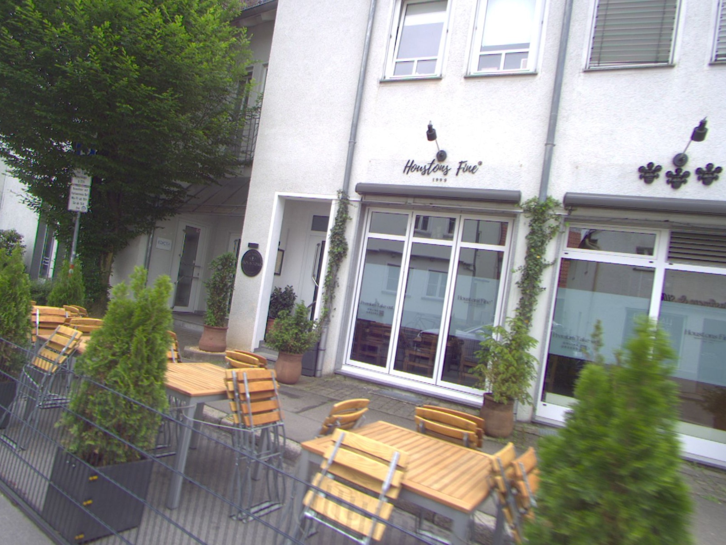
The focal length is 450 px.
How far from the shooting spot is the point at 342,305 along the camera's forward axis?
7365 millimetres

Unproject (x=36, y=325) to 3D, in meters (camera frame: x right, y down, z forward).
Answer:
(-3.43, 0.54, 4.52)

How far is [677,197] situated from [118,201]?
10.1m

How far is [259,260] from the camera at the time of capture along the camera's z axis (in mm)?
7971

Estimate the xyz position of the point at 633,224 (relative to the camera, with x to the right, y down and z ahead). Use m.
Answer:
(3.58, -0.60, 6.13)

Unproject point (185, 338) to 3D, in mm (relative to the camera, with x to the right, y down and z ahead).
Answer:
(-3553, 1269, 8774)

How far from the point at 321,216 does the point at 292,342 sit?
11.1ft

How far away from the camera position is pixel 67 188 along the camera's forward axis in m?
9.21

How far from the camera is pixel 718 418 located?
5.97m

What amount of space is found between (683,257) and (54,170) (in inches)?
434

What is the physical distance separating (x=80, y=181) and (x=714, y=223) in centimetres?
1047

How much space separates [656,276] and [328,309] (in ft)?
16.9

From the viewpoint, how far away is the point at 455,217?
7.05 metres

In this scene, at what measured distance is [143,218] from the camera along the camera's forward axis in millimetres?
9879

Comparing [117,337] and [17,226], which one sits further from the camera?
[17,226]

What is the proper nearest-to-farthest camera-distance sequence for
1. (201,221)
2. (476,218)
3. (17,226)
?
(476,218) < (201,221) < (17,226)

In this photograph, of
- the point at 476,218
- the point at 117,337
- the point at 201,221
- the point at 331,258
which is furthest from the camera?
the point at 201,221

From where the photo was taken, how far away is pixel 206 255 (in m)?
11.5

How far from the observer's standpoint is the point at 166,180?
8.62 meters

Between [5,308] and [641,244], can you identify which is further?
[641,244]

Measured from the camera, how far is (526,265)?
21.0 feet

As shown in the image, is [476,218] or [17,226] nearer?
[476,218]

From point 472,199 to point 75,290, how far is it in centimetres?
575
